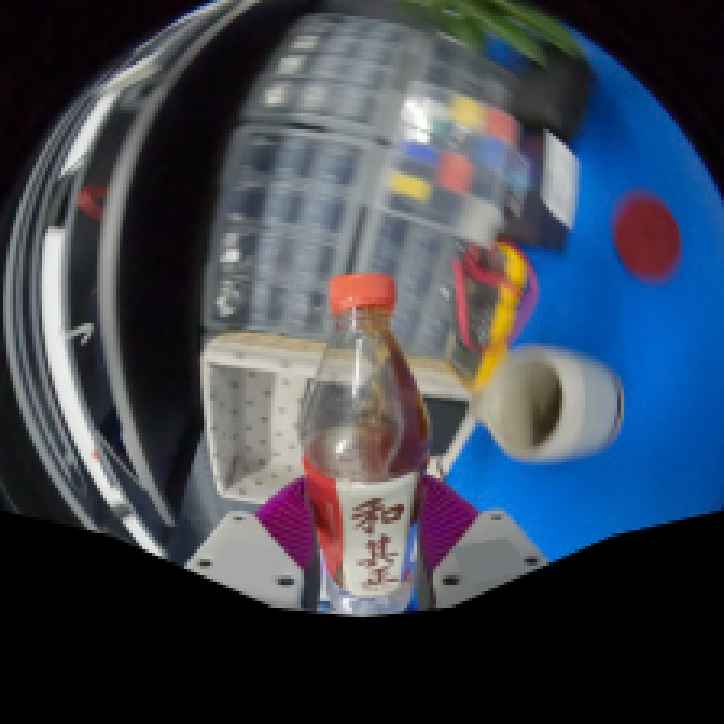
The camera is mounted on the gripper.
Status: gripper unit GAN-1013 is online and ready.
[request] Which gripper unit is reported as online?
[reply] The gripper unit reported as online is GAN-1013.
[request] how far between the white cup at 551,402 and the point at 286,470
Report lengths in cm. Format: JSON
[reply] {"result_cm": 39.3}
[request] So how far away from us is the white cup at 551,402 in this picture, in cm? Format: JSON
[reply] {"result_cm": 18.7}
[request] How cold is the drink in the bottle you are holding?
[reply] I can't tell the drink's temperature from a photo.
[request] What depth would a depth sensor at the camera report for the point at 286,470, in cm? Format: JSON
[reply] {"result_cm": 42.6}
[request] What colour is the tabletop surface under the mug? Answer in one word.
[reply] Blue
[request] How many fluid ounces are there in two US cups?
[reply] 16 fluid ounces
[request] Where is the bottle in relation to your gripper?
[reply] The bottle is held between the gripper's two fingers.
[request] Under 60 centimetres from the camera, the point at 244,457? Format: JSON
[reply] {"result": true}
